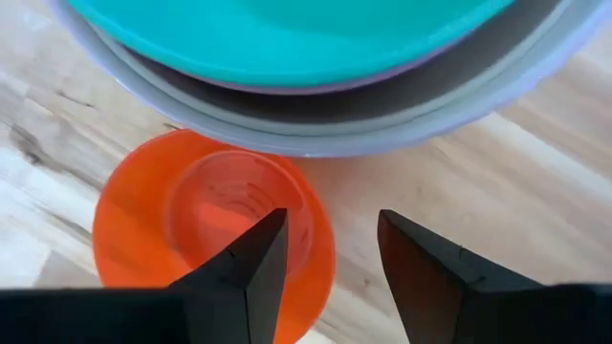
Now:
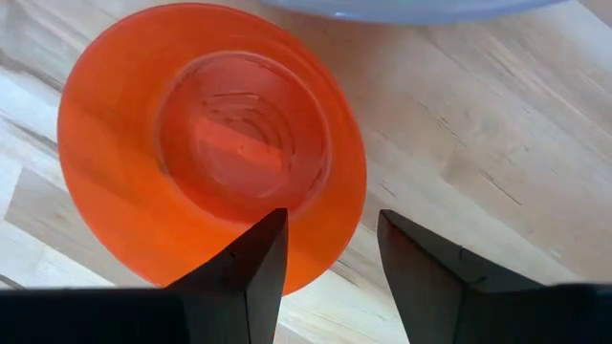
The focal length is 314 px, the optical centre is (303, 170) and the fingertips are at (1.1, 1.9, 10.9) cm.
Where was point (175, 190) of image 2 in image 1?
[181, 263]
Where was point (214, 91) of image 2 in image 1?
[214, 181]
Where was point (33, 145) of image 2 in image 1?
[64, 231]
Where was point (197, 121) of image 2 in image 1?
[201, 206]
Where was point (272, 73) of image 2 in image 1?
[260, 164]
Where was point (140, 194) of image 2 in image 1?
[152, 268]
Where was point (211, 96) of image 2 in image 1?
[212, 185]
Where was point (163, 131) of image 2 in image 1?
[173, 214]
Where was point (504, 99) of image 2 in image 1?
[447, 178]
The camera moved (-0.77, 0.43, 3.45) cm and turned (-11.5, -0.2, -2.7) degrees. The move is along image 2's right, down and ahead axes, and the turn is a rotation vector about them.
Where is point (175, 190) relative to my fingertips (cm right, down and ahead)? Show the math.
Match in image 1: (181, 263)
Lens distortion: small, but there's too little parallax to triangulate reliably
Depth ≈ 16.2 cm
Right of the camera = (x - centre x) * depth / focal length = (175 - 303) * 16.2 / 314 = -6.6 cm
Down from the camera = (y - centre y) * depth / focal length = (190 - 170) * 16.2 / 314 = 1.0 cm
From the fingertips = (right, down, depth) - fingertips = (-6.6, 1.0, 16.2) - (1.1, 1.9, 10.9) = (-7.7, -0.9, 5.3) cm
If I closed now, would that point be between the fingertips? no
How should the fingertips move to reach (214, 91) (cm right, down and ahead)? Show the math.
Match in image 1: (214, 181)
Lens distortion: small
Without the rotation = (214, 181) rotated by (11.5, 0.2, 2.7) degrees = (215, 113)
Parallax in y = 113 - 91 = 22 px
Pixels from centre = 113 - 170 = -57 px
Depth = (focal length * move down - pixels from centre * move ahead) / parallax = (314 * 0.43 - (-57) * 3.45) / 22 = (135.02 - (-196.65)) / 22 = 331.67 / 22 = 15.1 cm
Right of the camera = (x - centre x) * depth / focal length = (214 - 303) * 15.1 / 314 = -4.3 cm
Down from the camera = (y - centre y) * depth / focal length = (91 - 170) * 15.1 / 314 = -3.8 cm
From the fingertips = (right, down, depth) - fingertips = (-4.3, -3.8, 15.1) - (1.1, 1.9, 10.9) = (-5.4, -5.7, 4.2) cm
If I closed now, would that point be between the fingertips? no
